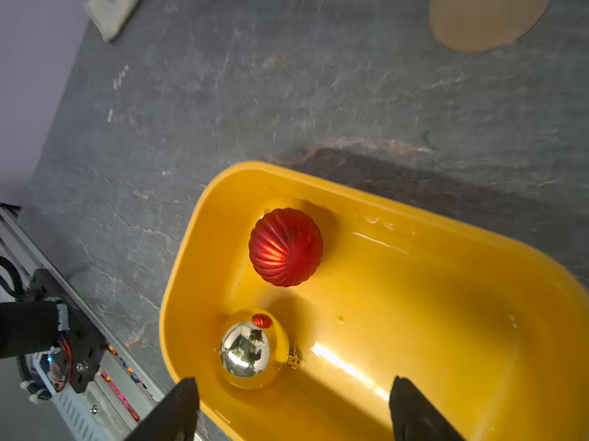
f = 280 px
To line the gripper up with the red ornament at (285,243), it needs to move 0.6 centimetres to the left.
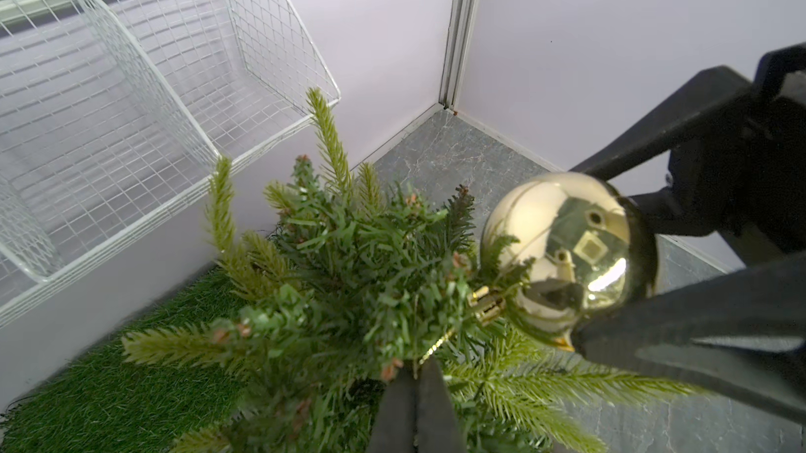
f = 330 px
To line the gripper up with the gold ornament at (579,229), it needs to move 4.9 centimetres to the right.
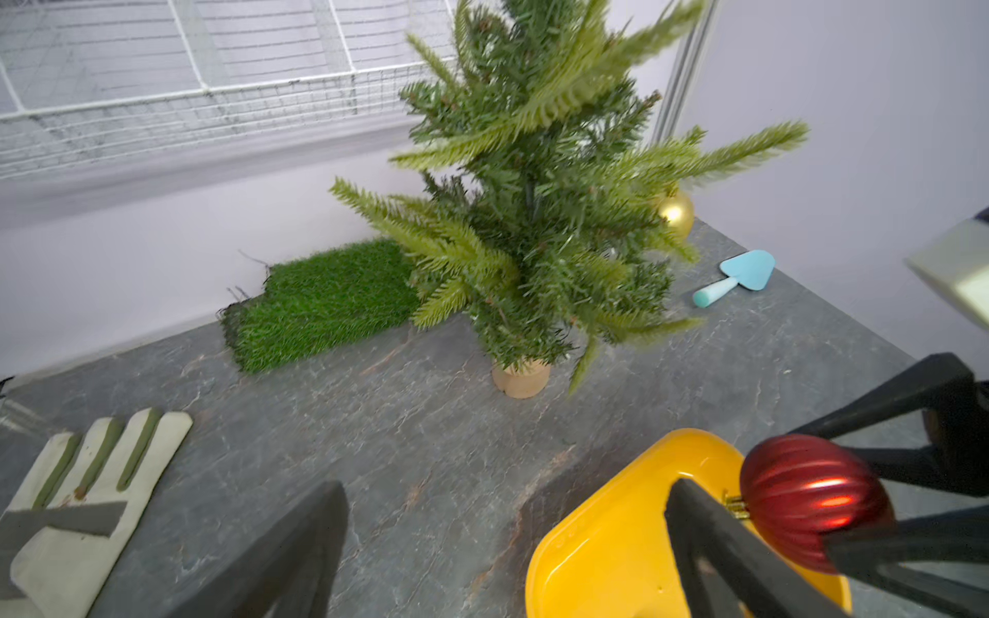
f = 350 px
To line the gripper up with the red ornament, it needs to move 12.7 centimetres to the right.
